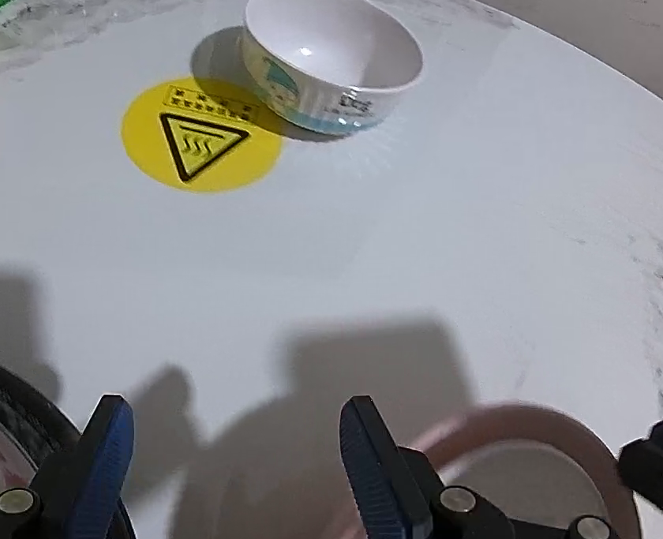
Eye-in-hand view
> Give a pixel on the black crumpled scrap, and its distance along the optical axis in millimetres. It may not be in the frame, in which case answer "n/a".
n/a
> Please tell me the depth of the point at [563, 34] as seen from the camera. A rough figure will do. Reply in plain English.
It's roughly 1175 mm from the lens.
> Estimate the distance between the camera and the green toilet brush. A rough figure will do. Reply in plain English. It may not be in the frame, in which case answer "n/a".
n/a
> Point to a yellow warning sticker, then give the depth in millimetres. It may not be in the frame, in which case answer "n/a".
[205, 133], 281 mm
